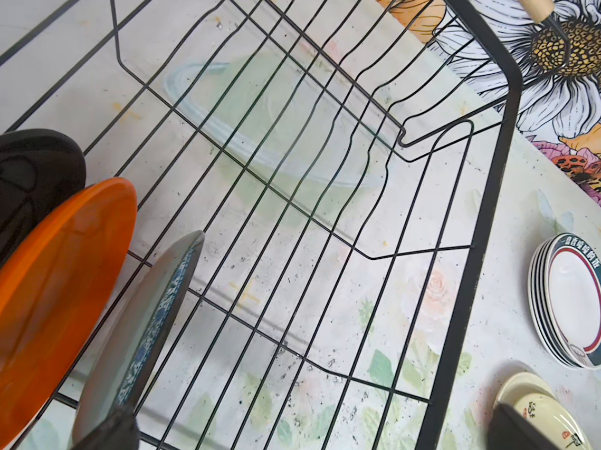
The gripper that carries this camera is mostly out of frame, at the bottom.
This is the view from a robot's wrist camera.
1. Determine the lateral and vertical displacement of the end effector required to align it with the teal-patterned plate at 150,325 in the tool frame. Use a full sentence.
The alignment correction needed for the teal-patterned plate at 150,325 in the gripper's frame is 7.3 centimeters to the left and 2.2 centimeters down.
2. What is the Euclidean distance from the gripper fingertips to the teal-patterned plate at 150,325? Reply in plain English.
Straight-line range from the fingertips to the teal-patterned plate at 150,325: 9.9 centimeters.
